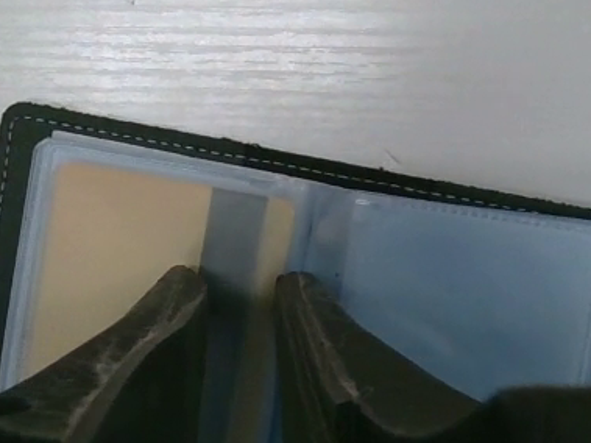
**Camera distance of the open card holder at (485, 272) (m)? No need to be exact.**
0.15 metres

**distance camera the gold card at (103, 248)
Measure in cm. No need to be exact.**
16 centimetres

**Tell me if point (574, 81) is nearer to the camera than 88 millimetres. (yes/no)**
no

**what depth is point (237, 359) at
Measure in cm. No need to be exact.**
15 centimetres

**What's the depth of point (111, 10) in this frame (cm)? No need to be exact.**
15 centimetres

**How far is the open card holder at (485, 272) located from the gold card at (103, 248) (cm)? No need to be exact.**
9 centimetres

